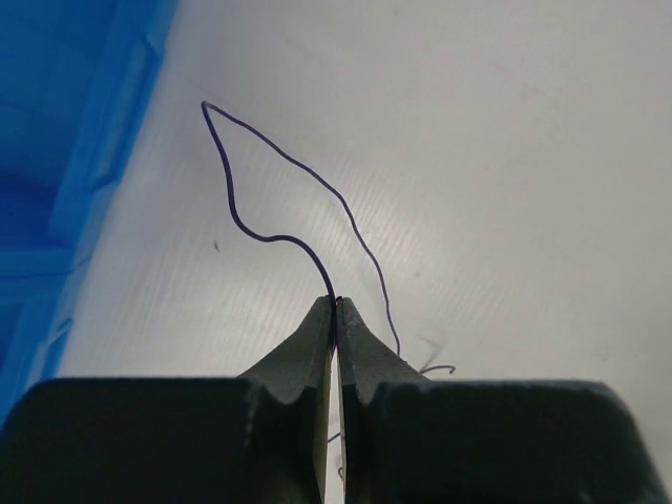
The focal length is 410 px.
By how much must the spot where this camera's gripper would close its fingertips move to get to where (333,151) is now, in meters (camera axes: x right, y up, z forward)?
(-0.002, 0.081, 0.098)

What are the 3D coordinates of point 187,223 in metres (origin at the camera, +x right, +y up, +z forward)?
(-0.090, 0.021, 0.245)

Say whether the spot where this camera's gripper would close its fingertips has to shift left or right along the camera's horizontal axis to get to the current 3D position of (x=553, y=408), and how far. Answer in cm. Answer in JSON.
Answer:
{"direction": "right", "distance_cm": 1.8}

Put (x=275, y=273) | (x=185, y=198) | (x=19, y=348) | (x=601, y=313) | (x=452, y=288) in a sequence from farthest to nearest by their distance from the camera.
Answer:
(x=601, y=313)
(x=452, y=288)
(x=275, y=273)
(x=185, y=198)
(x=19, y=348)

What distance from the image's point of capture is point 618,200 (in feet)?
0.95

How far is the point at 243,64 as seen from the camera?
227 millimetres

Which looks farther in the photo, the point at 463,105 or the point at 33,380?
the point at 463,105

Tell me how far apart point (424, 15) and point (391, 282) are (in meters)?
0.16

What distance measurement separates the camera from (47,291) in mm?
181

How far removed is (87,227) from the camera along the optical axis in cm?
19.1

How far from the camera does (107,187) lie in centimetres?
20.6

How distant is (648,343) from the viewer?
1.091 ft

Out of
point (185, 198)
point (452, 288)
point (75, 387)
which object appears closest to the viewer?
point (75, 387)

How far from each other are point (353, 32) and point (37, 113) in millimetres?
176

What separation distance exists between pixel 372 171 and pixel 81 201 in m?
0.16

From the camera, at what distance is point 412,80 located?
0.24 meters

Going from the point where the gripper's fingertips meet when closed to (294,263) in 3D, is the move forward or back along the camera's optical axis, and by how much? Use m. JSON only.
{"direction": "forward", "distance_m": 0.113}

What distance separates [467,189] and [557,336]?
5.58 inches

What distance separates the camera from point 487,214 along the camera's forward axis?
0.907ft

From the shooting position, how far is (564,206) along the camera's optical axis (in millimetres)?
285

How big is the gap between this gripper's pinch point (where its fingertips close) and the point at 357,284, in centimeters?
12.6

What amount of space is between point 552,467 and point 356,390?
0.138ft

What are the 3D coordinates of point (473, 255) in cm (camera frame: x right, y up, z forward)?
(9.2, 0.2, 28.3)

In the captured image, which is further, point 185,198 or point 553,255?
point 553,255

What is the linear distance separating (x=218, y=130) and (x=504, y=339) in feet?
0.80

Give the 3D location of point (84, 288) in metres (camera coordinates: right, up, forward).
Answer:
(-0.153, -0.018, 0.245)

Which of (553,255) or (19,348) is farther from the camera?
(553,255)
